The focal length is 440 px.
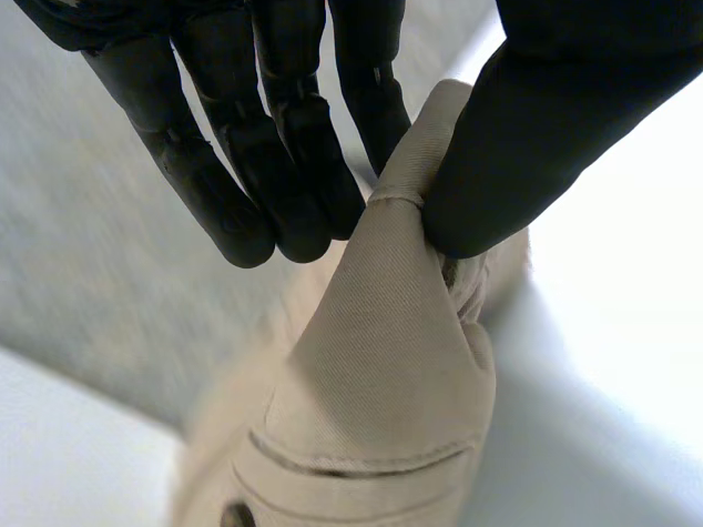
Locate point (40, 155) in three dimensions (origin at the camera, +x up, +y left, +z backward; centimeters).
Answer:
(11.0, 31.7, -44.1)

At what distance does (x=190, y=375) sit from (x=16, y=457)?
0.176 metres

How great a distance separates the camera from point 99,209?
46.6cm

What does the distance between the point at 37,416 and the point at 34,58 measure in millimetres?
359

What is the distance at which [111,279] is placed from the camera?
479 mm

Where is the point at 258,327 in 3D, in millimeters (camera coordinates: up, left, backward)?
(-82, 117, -550)

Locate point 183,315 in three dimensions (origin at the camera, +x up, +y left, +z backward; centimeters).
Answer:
(-6.2, 19.8, -51.2)

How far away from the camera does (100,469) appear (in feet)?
1.455

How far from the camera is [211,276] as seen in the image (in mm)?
518

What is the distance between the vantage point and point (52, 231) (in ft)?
1.488

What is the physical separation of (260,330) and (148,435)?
0.177 meters

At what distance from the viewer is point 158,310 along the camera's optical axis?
0.501 metres

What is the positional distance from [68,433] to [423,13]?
65.6cm

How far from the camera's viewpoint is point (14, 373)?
45.1 cm

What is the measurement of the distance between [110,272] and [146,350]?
98 mm

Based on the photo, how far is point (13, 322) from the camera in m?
0.452

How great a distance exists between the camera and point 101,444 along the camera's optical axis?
0.463 meters

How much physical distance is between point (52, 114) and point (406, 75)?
416mm

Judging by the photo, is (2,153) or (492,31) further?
(492,31)
